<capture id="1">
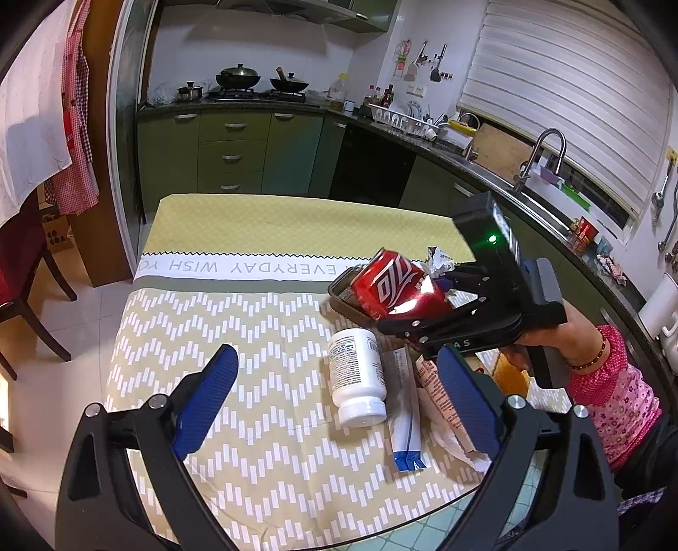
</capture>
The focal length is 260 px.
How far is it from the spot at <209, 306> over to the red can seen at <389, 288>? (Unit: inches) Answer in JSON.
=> {"value_in": 7.7}
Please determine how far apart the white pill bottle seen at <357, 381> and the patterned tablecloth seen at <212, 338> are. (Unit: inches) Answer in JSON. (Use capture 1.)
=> {"value_in": 5.9}
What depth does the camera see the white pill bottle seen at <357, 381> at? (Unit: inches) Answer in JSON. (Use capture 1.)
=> {"value_in": 7.8}
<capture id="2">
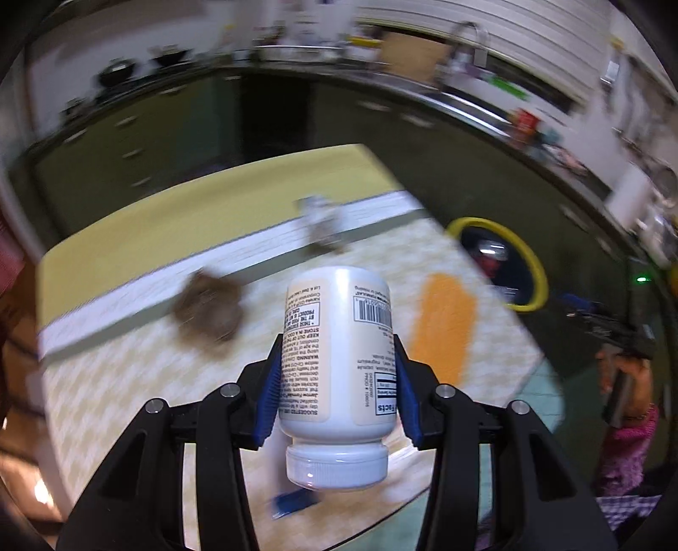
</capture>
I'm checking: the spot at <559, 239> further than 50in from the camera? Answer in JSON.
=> {"value": false}
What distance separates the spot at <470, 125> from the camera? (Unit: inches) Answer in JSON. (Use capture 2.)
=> {"value_in": 25.0}
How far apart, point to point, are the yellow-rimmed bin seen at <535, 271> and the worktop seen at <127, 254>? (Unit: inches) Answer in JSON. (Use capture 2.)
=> {"value_in": 28.1}
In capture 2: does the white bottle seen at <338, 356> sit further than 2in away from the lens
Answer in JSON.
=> {"value": true}
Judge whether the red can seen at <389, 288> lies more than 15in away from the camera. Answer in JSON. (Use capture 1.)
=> {"value": false}
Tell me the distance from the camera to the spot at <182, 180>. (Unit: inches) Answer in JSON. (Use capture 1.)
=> {"value_in": 55.5}
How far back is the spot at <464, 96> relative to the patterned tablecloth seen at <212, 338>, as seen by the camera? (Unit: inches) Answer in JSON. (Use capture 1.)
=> {"value_in": 41.4}
